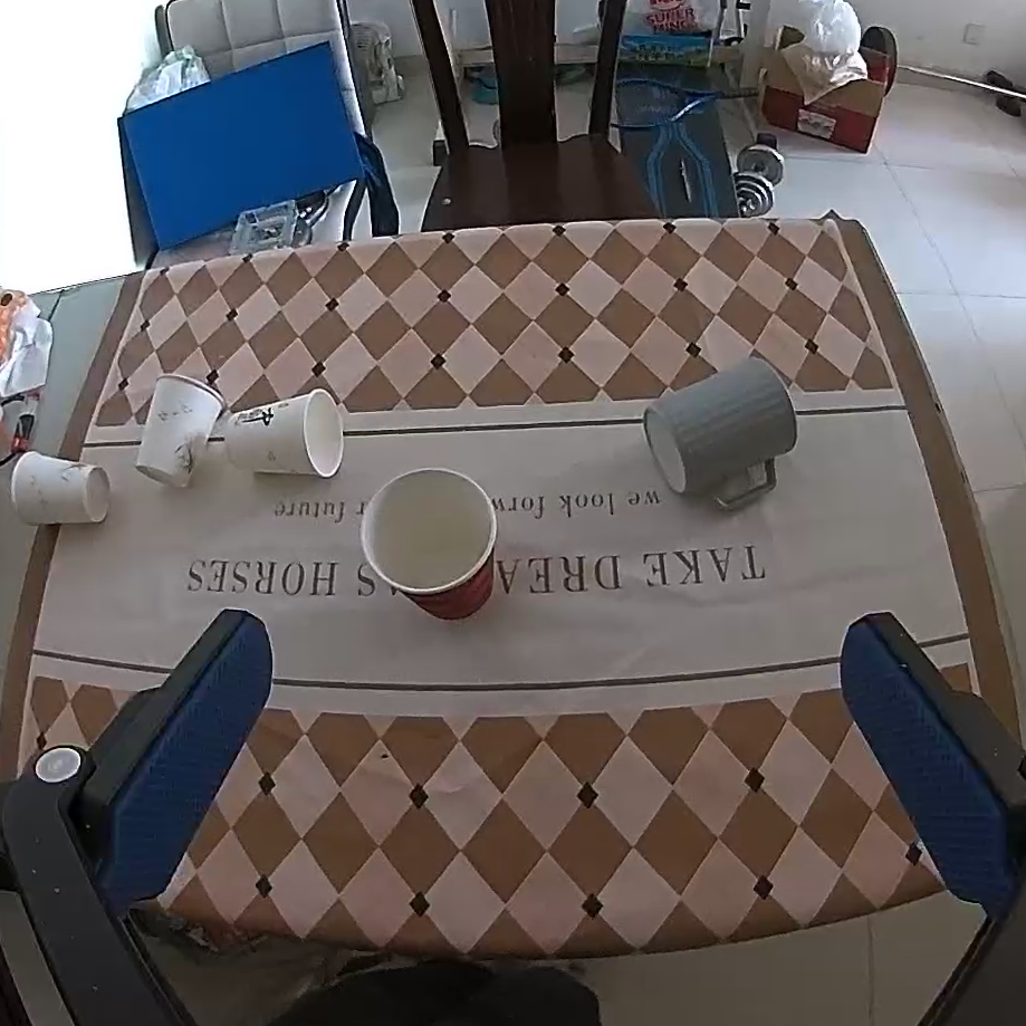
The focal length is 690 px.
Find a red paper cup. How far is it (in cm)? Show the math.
Position in the image: (432, 520)
Edges: (362, 543), (494, 543)
Span in pixels = 494 − 362 = 132 px
Real span ≈ 9.4 cm
Distance = focal length × real span / span in pixels = 690 × 9.4 / 132 = 49.1 cm
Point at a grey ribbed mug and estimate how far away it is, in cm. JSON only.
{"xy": [717, 440], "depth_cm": 51.7}
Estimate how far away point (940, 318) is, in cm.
162.0
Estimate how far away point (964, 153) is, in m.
2.053
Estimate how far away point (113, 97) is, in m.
1.016
